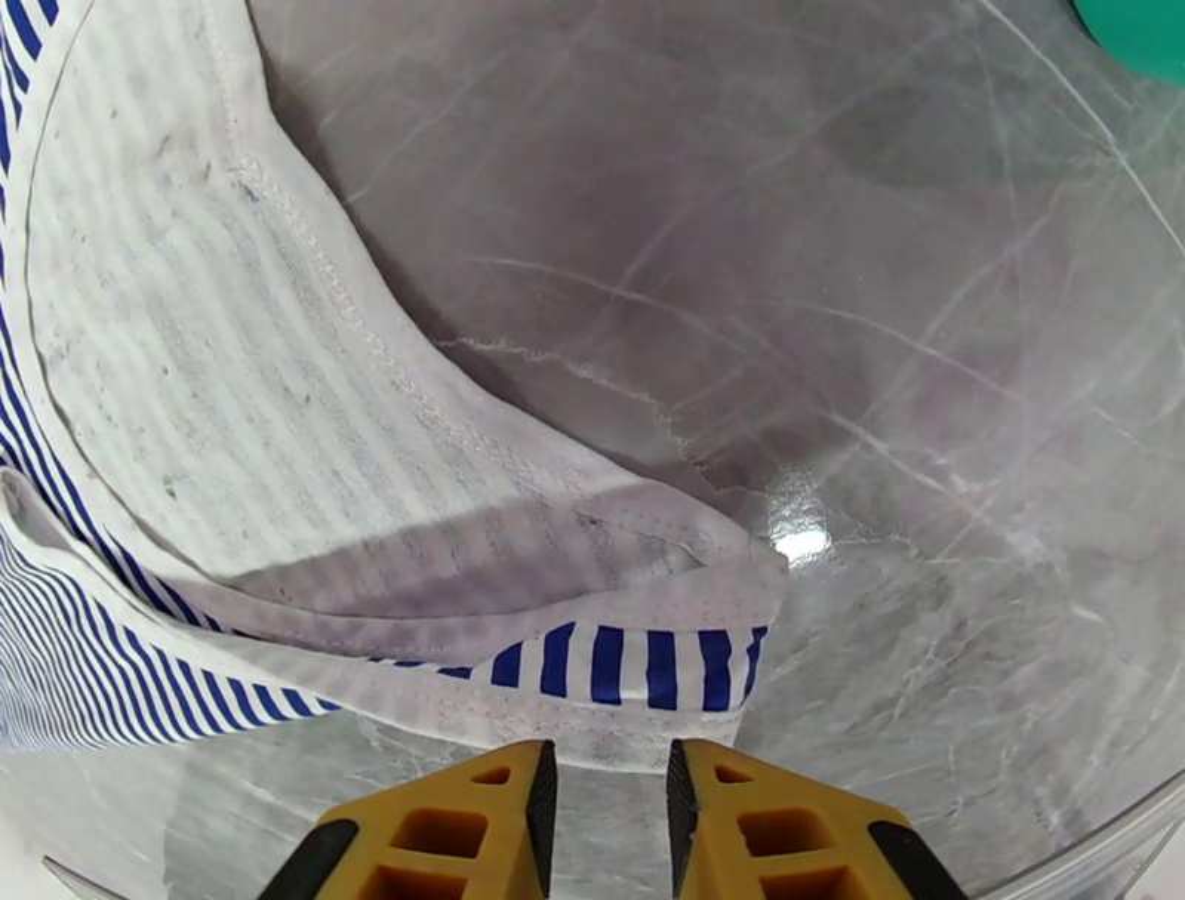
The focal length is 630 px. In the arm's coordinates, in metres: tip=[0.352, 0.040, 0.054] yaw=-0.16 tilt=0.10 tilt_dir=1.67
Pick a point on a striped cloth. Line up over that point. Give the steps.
Striped cloth: pixel (525, 588)
Going straight down, the gripper lands at: (625, 615)
Gap right in the image ≈ -0.021 m
Gap up in the image ≈ 0.005 m
Image right, in the arm's axes = (cos(yaw), sin(yaw)) = (cos(-0.16), sin(-0.16)) = (0.987, -0.159)
Image up, in the arm's axes = (-sin(yaw), cos(yaw)) = (0.159, 0.987)
Move = gap right × image right + gap up × image up = -0.021 × (0.987, -0.159) + 0.005 × (0.159, 0.987) = (-0.020, 0.008) m
Target = tip + move = (0.352, 0.040) + (-0.020, 0.008) = (0.332, 0.048) m
Distance to move = √((-0.020)² + 0.008²) = 0.022 m
Lined up before moving (within 0.02 m)? 0.022 ≥ 0.02, so no
